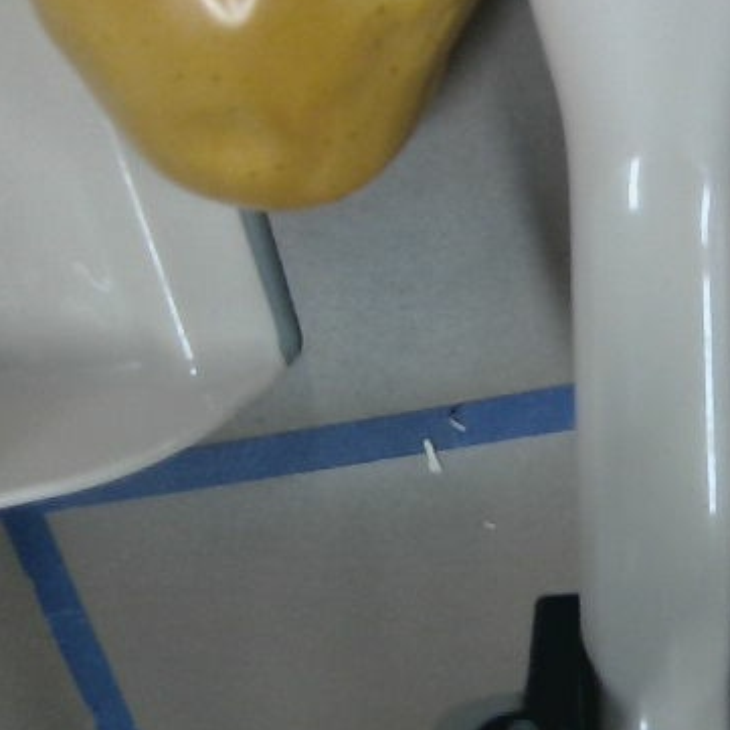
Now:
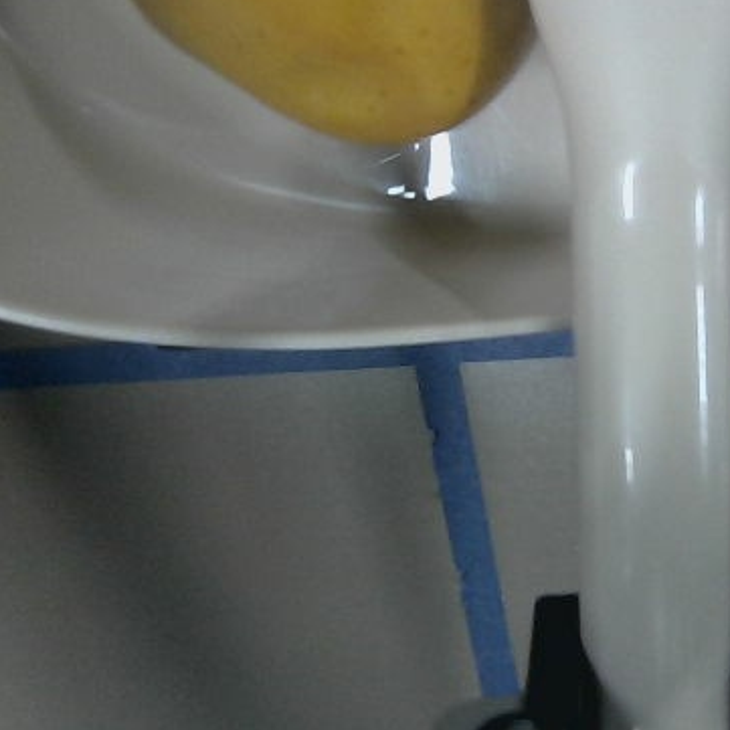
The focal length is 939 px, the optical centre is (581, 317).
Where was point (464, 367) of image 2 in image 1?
[50, 515]
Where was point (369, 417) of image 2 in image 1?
out of view
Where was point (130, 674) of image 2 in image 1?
out of view
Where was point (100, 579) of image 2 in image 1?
out of view
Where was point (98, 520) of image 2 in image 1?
out of view
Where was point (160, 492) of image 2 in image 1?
out of view
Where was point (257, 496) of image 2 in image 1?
out of view
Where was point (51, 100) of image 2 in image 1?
out of view
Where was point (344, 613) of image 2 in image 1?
out of view
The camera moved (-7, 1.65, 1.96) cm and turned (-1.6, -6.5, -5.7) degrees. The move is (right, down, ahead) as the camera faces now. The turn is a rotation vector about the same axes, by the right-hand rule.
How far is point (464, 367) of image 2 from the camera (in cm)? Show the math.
Match in image 1: (50, 515)
Lens distortion: small
With the camera's turn undone = (50, 515) rotated by (1.6, 6.5, 5.7) degrees = (170, 432)
Disparity in x = 170 - 464 = -294 px
Pixels from centre = 170 - 581 = -411 px
Depth = (focal length · move right - pixels from centre · move ahead) / disparity = (939 · (-7) - (-411) · 1.96) / (-294) = (-6573 - (-805.56)) / (-294) = -5767.44 / (-294) = 19.6 cm
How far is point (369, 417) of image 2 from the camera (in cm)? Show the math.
Match in image 1: out of view, so can't triangulate
Depth ≈ 20.3 cm
